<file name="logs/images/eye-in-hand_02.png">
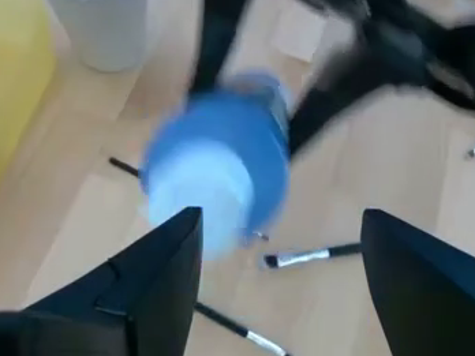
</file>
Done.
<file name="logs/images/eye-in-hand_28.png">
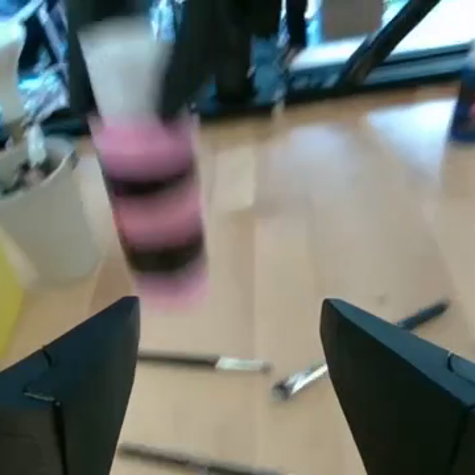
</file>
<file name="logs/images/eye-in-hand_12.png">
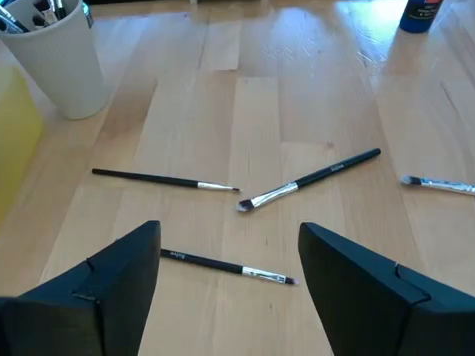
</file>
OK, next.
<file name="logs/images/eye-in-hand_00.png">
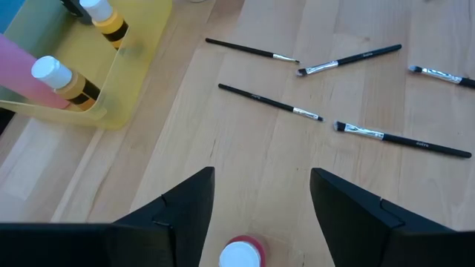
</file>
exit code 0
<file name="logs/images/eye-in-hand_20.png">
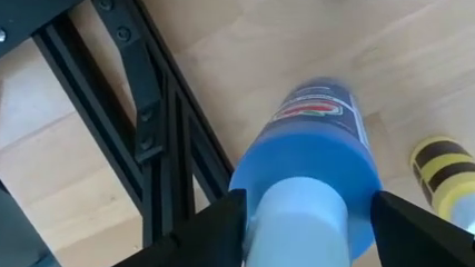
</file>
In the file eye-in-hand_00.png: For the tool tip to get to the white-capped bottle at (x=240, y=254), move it 9 mm left, 72 mm down and 25 mm forward.
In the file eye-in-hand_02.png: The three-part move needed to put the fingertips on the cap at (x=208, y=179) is 19 mm left, 6 mm up and 15 mm forward.
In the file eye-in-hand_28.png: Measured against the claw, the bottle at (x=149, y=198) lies left.
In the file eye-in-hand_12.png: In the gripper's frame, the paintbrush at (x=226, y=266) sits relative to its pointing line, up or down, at 86 mm down.
